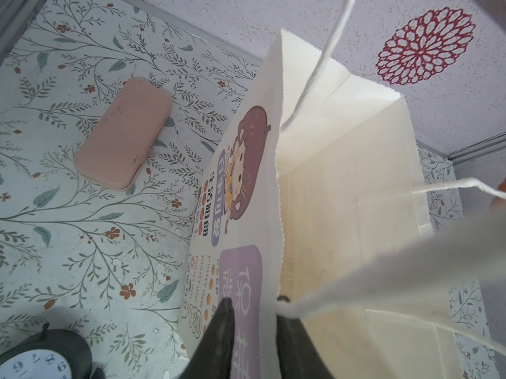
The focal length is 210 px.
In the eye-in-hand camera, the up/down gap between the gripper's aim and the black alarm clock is 0.153 m down.
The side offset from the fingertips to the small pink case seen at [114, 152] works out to 0.194 m left.
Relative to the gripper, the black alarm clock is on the left.
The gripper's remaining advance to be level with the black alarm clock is 0.063 m.
